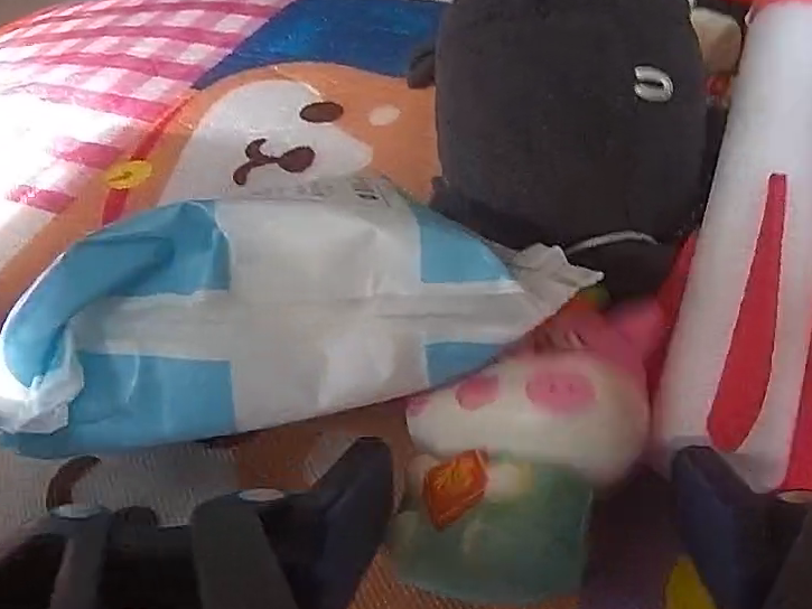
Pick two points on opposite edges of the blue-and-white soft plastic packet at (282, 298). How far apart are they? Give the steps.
True span ≈ 4.1 cm
Edges: (265, 195), (303, 420)
Span in the image = √((303 − 265)² + (420 − 195)²) = 228 px
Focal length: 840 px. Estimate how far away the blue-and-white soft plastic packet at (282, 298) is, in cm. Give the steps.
Distance from the camera = focal length × true span ÷ span in the image = 840 × 4.1 ÷ 228 = 15.1 cm
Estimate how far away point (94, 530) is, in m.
0.08
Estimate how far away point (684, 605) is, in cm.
15.1
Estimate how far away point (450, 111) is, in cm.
19.9
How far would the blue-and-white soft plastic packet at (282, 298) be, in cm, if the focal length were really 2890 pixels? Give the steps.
Distance from the camera = focal length × true span ÷ span in the image = 2890 × 4.1 ÷ 228 = 52.0 cm
